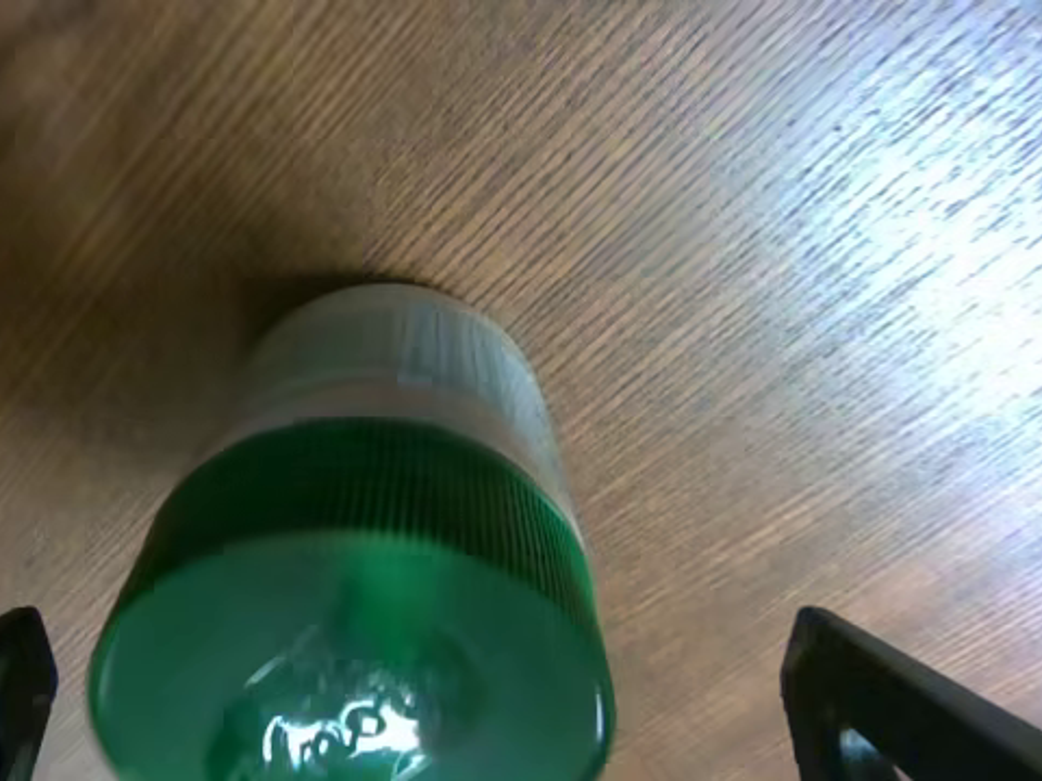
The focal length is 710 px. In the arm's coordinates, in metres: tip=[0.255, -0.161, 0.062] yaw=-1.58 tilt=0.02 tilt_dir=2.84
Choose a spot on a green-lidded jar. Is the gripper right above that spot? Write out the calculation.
Green-lidded jar: pixel (352, 638)
Spot straight below the gripper: (424, 646)
Offset right in the picture ≈ -0.008 m
Offset up in the picture ≈ 0.013 m
Picture right, in the arm's axes = (cos(yaw), sin(yaw)) = (cos(-1.58), sin(-1.58)) = (-0.009, -1.000)
Picture up, in the arm's axes = (-sin(yaw), cos(yaw)) = (1.000, -0.009)
Move = offset right * picture right + offset up * picture up = -0.008 * (-0.009, -1.000) + 0.013 * (1.000, -0.009) = (0.013, 0.008) m
Target = tip + move = (0.255, -0.161) + (0.013, 0.008) = (0.268, -0.153) m
Distance to move = sqrt(0.013^2 + 0.008^2) = 0.015 m
Lined up (within 0.02 m)? 0.015 < 0.02, so yes
